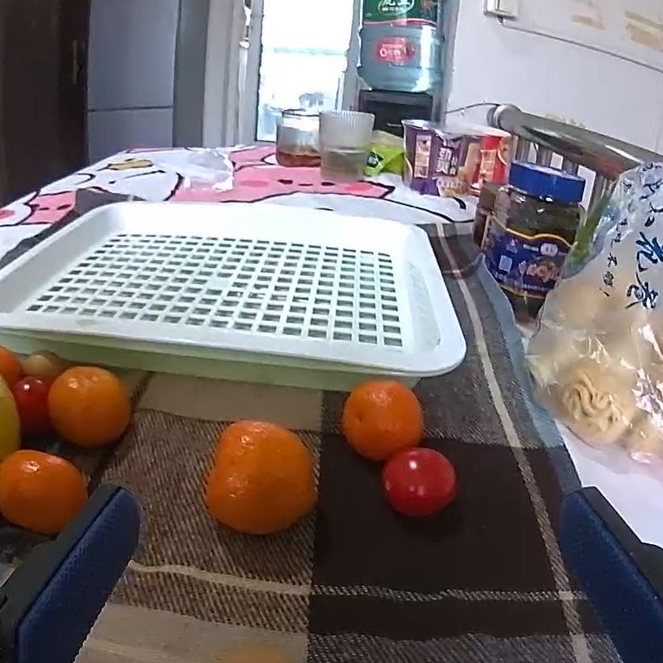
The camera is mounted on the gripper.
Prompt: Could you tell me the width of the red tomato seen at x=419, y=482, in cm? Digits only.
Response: 3.0

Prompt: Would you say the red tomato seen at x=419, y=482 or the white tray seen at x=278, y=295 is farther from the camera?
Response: white tray

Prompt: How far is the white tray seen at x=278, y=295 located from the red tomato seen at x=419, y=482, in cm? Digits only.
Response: 20.0

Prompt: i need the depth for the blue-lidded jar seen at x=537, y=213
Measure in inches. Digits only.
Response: 13.7

